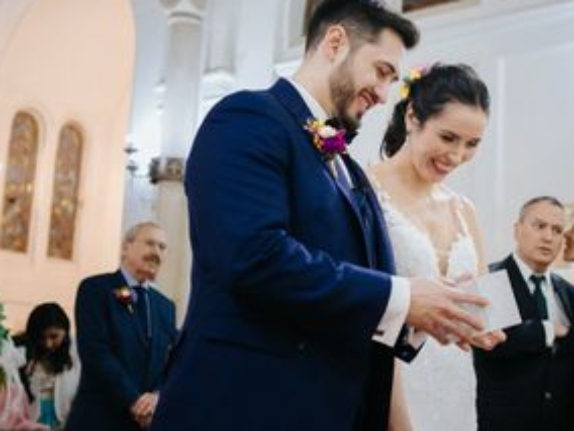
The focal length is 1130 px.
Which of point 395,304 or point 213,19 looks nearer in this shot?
point 395,304

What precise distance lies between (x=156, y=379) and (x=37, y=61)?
9.62 metres

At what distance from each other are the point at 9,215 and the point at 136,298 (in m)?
9.38

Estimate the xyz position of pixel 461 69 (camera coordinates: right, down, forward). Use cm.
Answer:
(48, -40, 308)

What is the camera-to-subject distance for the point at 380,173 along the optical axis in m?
3.24

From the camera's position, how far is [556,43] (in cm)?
789

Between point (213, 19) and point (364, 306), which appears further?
point (213, 19)

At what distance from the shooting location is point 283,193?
210 centimetres

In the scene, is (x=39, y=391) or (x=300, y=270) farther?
(x=39, y=391)

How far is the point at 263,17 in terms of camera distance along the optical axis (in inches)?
396

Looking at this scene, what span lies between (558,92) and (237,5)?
3.56 metres

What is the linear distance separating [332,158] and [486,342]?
1.56 ft

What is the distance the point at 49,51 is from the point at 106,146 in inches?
79.4

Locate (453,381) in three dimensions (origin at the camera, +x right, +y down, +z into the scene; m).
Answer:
(0.45, 0.44, 3.00)

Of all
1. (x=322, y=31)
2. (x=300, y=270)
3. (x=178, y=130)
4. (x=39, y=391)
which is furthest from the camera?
(x=178, y=130)

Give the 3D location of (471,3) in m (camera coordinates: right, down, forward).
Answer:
(1.43, -1.65, 8.61)

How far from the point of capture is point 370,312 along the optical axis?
2.02m

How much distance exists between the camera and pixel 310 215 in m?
2.18

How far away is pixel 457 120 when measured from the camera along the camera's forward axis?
9.88ft

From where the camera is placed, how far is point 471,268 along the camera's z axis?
317 centimetres

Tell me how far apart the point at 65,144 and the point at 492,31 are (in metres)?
8.34

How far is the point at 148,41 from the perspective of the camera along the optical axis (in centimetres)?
1098

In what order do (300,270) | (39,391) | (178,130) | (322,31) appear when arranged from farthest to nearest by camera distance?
(178,130), (39,391), (322,31), (300,270)
